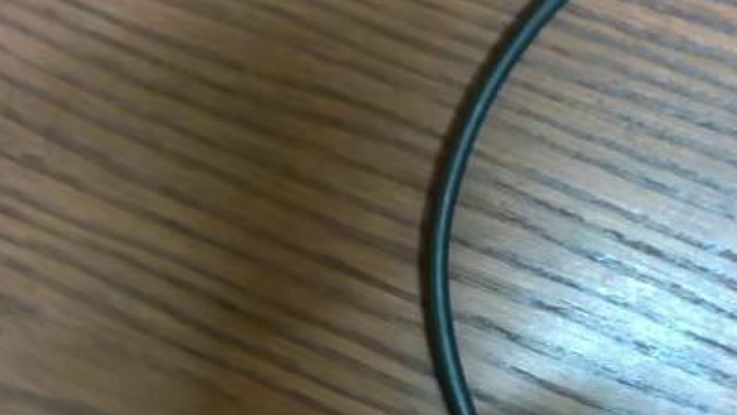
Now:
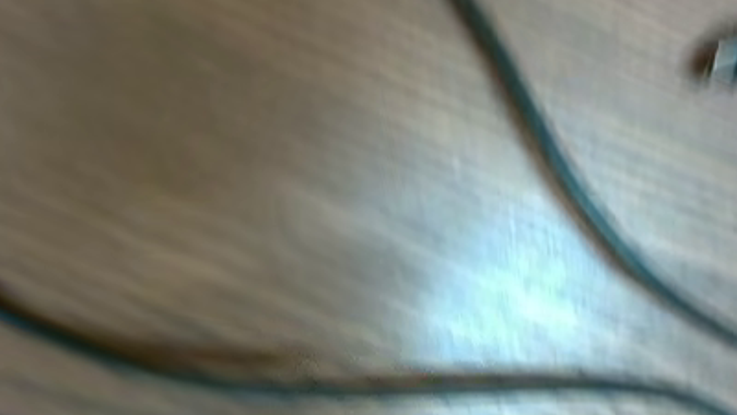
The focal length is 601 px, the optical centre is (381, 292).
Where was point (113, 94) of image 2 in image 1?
[325, 66]
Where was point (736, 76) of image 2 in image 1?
out of view
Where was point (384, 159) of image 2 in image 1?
[705, 125]
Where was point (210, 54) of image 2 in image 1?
[453, 0]
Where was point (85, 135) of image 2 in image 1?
[290, 123]
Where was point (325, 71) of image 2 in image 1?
[613, 7]
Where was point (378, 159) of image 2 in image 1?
[697, 126]
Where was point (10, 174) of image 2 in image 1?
[197, 180]
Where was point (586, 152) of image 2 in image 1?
out of view
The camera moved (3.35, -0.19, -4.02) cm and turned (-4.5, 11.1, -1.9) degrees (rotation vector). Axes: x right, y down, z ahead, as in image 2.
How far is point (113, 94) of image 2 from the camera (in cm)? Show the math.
In image 1: (325, 66)
Lens distortion: small
With the camera's turn undone = (325, 66) rotated by (4.5, -11.1, 1.9) degrees = (209, -3)
Disparity in y = -3 - 94 = -97 px
Pixels from centre = -3 - 292 = -295 px
Depth = (focal length * move down - pixels from centre * move ahead) / disparity = (601 * (-0.19) - (-295) * (-4.02)) / (-97) = (-114.19 - 1185.9) / (-97) = -1300.09 / (-97) = 13.4 cm
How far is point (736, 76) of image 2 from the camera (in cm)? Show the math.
In image 1: out of view, so can't triangulate
Estimated depth ≈ 14.9 cm
